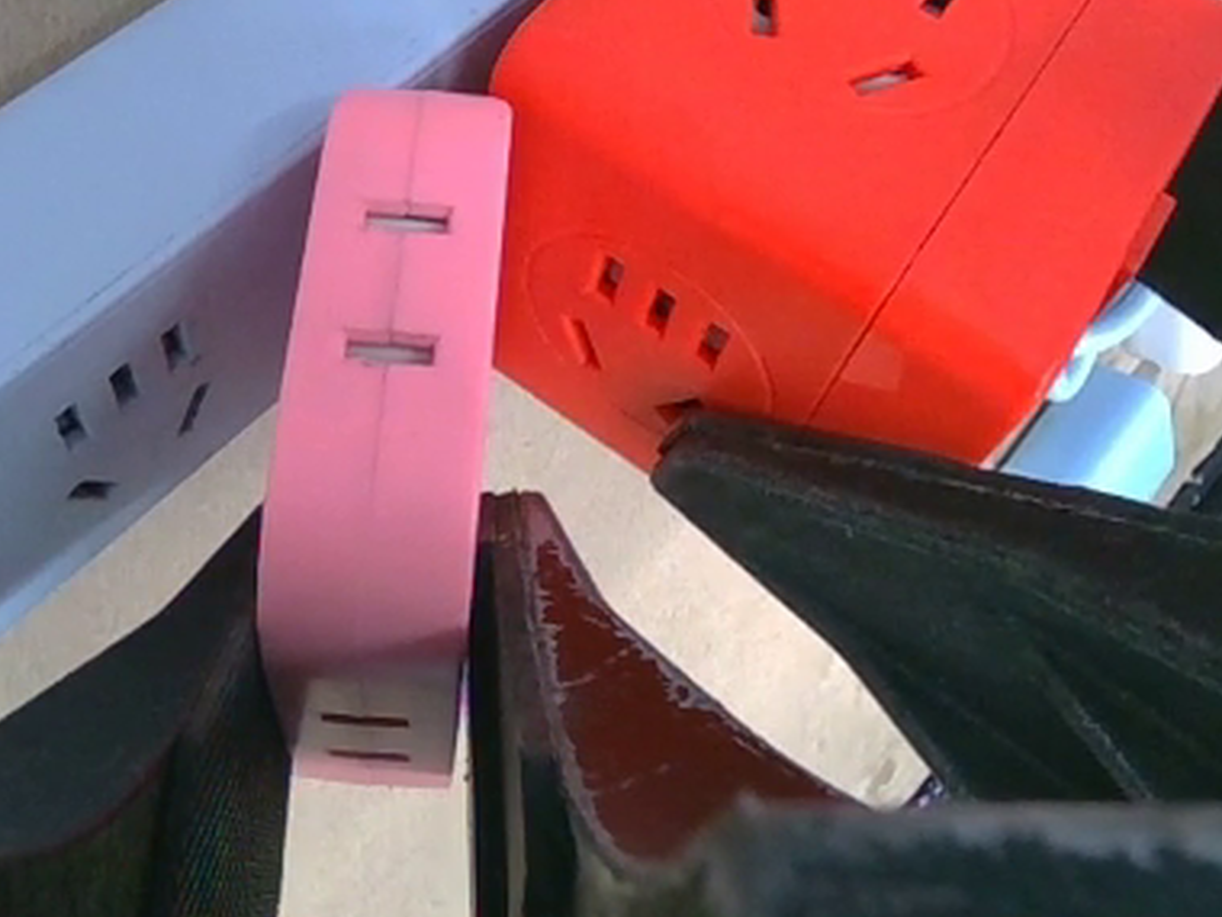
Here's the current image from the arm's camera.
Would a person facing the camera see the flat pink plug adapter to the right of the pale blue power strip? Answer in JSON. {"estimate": "no"}
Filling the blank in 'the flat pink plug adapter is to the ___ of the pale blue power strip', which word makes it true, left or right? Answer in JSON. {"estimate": "right"}
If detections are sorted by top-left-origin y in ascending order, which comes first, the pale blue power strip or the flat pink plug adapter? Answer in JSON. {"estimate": "the pale blue power strip"}
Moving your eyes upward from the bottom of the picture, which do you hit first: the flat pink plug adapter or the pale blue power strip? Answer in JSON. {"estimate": "the flat pink plug adapter"}
